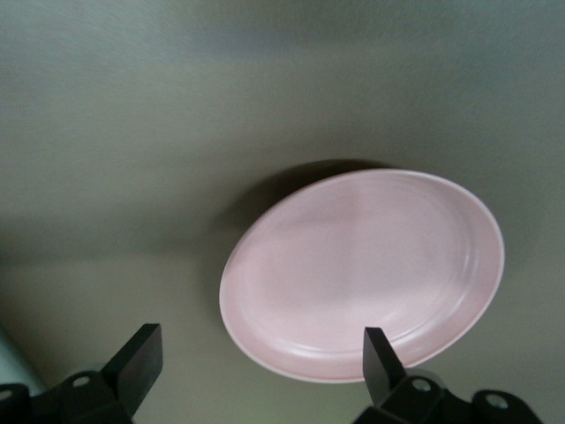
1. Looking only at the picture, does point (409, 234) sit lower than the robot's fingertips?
no
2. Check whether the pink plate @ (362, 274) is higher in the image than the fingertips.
yes
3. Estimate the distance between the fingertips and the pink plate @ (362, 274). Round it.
roughly 11 cm
